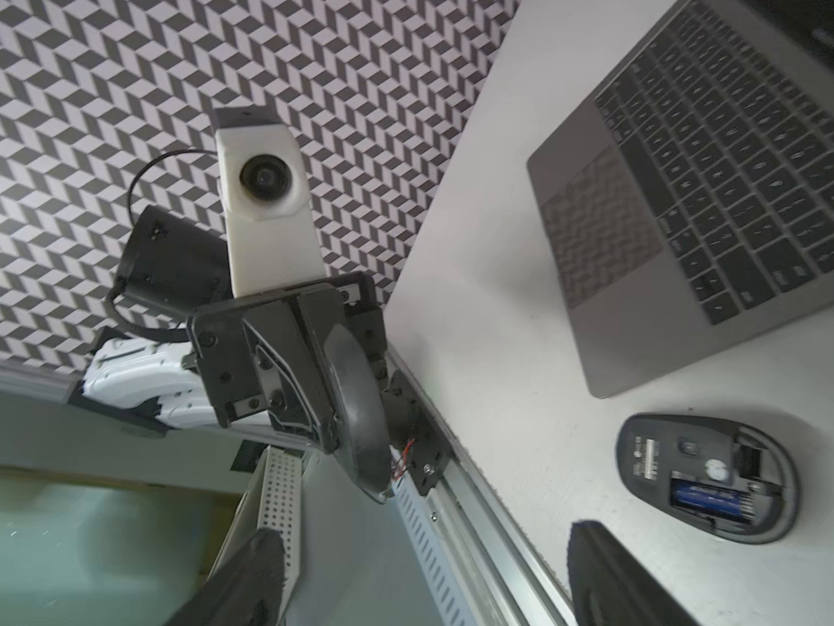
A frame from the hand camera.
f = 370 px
Which horizontal direction should the wireless mouse receiver be moved so that it is in the centre of the image, not off to one side?
left
Does the gripper have to shift right to be in line with the battery, which stays put? (yes/no)
Yes.
